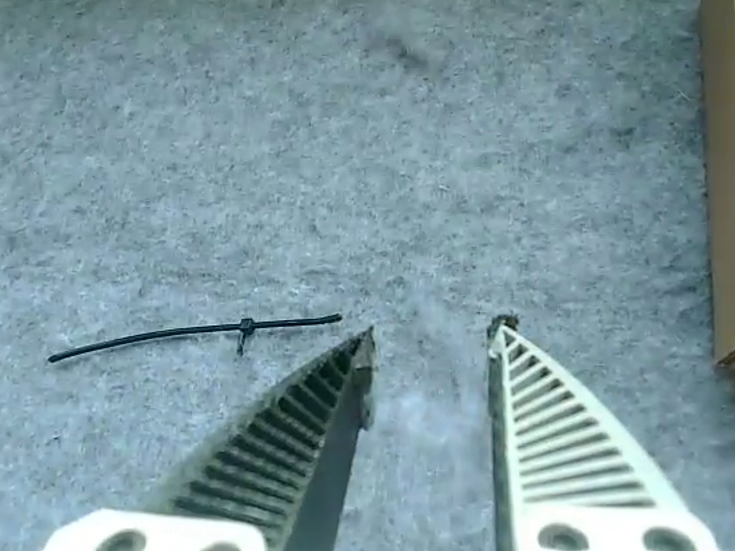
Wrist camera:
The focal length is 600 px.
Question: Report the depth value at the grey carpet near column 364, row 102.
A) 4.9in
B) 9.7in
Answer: B)

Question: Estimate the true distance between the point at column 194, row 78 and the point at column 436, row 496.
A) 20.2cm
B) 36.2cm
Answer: A)

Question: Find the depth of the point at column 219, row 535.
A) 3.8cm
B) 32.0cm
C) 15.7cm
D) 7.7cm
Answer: D)

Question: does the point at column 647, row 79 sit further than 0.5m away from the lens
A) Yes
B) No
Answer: B)

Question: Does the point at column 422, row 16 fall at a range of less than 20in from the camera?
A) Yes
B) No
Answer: A)

